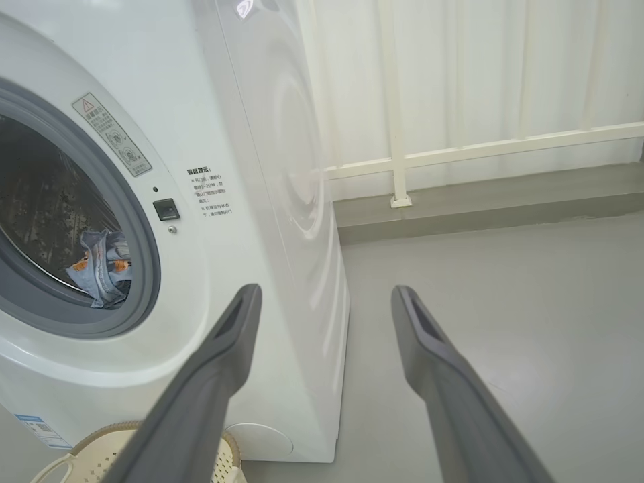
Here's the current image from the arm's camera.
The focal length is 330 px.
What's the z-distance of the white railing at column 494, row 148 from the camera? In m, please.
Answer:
The range from the camera to the white railing at column 494, row 148 is 1.170 m.
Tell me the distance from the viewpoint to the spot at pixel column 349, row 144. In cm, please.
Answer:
From the lens, the spot at pixel column 349, row 144 is about 127.9 cm away.
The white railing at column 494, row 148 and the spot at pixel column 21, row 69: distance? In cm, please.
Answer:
The straight-line distance between the white railing at column 494, row 148 and the spot at pixel column 21, row 69 is 124.1 cm.
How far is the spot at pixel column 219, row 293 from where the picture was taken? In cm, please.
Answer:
Along the camera's viewing axis, the spot at pixel column 219, row 293 is 36.0 cm out.
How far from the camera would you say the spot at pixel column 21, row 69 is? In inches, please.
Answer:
The spot at pixel column 21, row 69 is at a depth of 11.5 in.
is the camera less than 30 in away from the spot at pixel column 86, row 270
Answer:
Yes.
